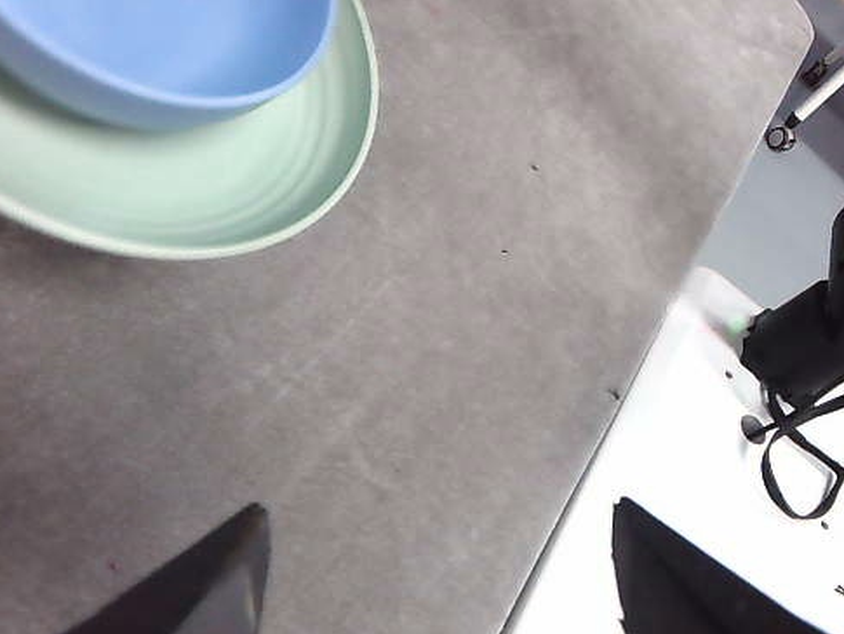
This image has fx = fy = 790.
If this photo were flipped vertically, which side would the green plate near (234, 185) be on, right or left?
Left

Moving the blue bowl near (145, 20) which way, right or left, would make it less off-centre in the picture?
Right

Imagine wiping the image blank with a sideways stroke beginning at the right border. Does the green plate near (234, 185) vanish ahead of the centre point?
No

